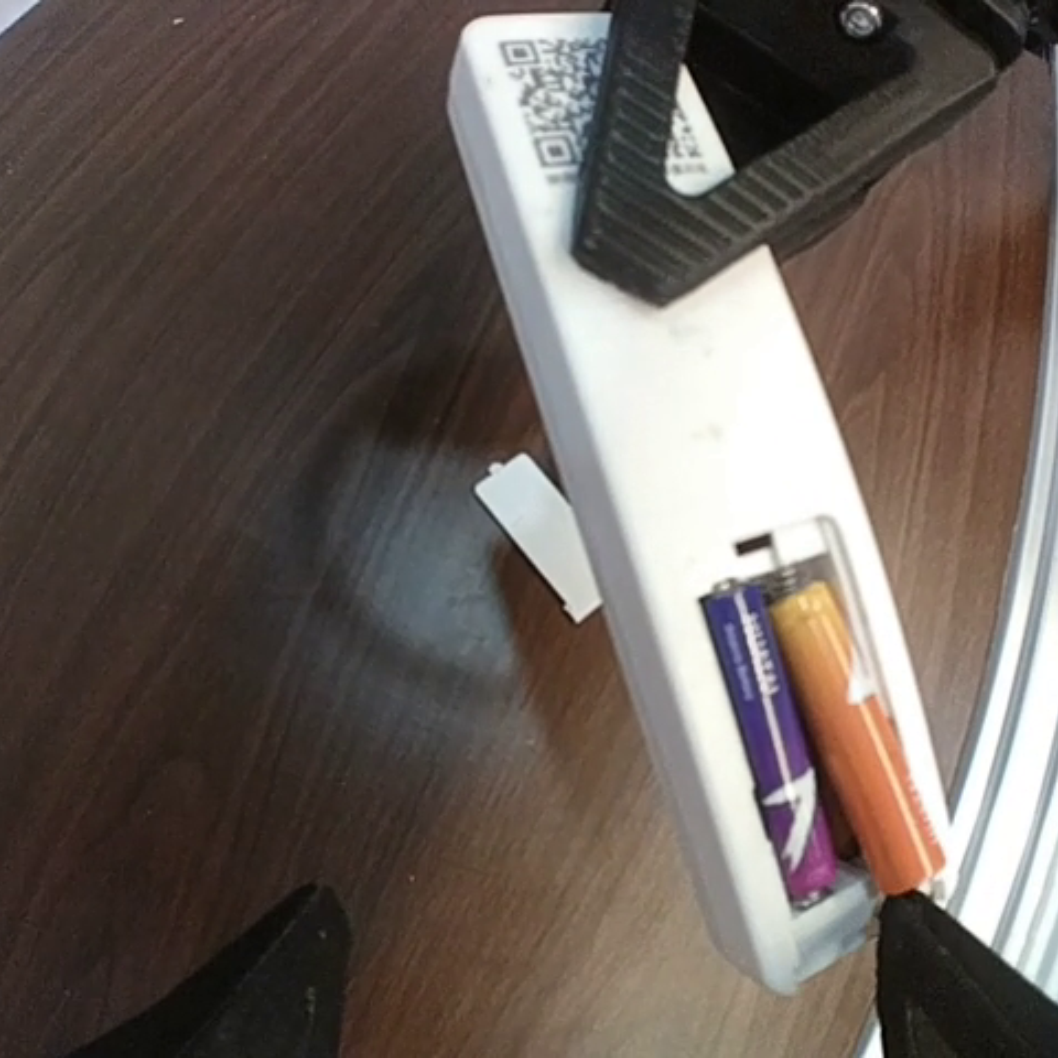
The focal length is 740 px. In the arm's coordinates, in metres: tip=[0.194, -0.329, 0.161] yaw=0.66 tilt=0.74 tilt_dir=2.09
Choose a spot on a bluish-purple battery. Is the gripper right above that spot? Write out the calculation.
Bluish-purple battery: at (739, 618)
Spot straight below the gripper: (551, 844)
Error right in the image: about 0.013 m
Error up in the image: about 0.042 m
Image right, in the arm's axes = (cos(yaw), sin(yaw)) = (cos(0.66), sin(0.66)) = (0.790, 0.613)
Image up, in the arm's axes = (-sin(yaw), cos(yaw)) = (-0.613, 0.790)
Move = error right * image right + error up * image up = 0.013 * (0.790, 0.613) + 0.042 * (-0.613, 0.790) = (-0.015, 0.041) m
New position = tip + move = (0.194, -0.329) + (-0.015, 0.041) = (0.179, -0.288) m
Distance to move = sqrt((-0.015)^2 + 0.041^2) = 0.044 m
Lined up (within 0.02 m)? 0.044 >= 0.02, so no
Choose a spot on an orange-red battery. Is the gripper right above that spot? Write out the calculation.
Orange-red battery: at (851, 728)
Spot straight below the gripper: (551, 844)
Error right in the image: about 0.029 m
Error up in the image: about 0.028 m
Image right, in the arm's axes = (cos(yaw), sin(yaw)) = (cos(0.66), sin(0.66)) = (0.790, 0.613)
Image up, in the arm's axes = (-sin(yaw), cos(yaw)) = (-0.613, 0.790)
Move = error right * image right + error up * image up = 0.029 * (0.790, 0.613) + 0.028 * (-0.613, 0.790) = (0.006, 0.040) m
New position = tip + move = (0.194, -0.329) + (0.006, 0.040) = (0.200, -0.289) m
Distance to move = sqrt(0.006^2 + 0.040^2) = 0.040 m
Lined up (within 0.02 m)? 0.040 >= 0.02, so no
